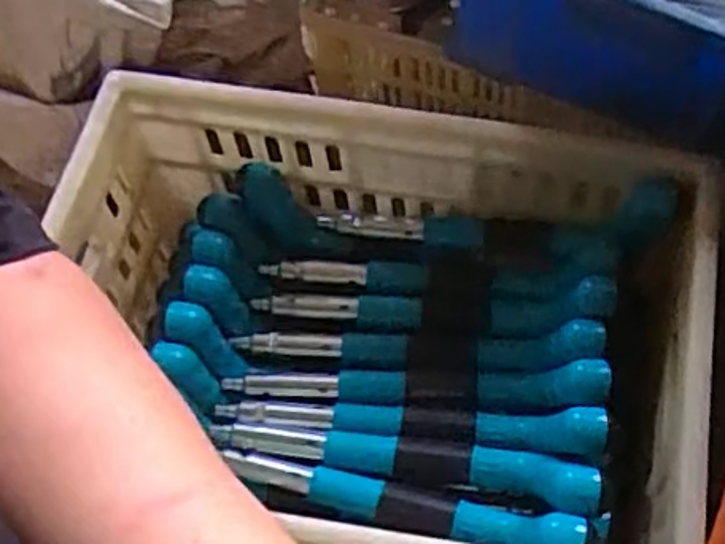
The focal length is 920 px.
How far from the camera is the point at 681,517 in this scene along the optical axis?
0.59 meters

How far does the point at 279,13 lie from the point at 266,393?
14.45 inches

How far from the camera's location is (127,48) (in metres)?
0.86

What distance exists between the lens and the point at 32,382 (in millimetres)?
296

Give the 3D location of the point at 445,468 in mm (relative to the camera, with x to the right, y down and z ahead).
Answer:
(68, 159, 736)

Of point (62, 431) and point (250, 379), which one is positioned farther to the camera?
point (250, 379)

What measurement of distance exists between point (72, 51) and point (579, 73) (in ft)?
1.51

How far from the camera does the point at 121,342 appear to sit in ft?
1.05

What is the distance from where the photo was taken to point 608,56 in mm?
703

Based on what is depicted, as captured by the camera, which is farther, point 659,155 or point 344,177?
point 344,177

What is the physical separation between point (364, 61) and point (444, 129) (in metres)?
0.20

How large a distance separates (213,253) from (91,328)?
51.0 cm

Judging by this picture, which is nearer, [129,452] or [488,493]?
[129,452]

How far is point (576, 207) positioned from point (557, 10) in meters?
0.17

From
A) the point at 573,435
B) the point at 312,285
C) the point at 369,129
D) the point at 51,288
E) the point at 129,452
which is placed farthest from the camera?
the point at 312,285

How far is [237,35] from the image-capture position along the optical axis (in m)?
0.93

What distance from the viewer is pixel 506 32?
0.74 meters

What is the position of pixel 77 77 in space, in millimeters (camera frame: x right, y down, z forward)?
(-262, -180, 906)

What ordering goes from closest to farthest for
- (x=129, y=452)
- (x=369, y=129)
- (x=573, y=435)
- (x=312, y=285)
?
(x=129, y=452)
(x=573, y=435)
(x=369, y=129)
(x=312, y=285)

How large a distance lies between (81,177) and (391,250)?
0.881 feet

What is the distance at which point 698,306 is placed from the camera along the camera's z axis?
2.272 feet

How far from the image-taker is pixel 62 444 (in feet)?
0.93

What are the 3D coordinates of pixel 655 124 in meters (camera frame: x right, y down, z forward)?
(0.239, -0.120, 0.734)
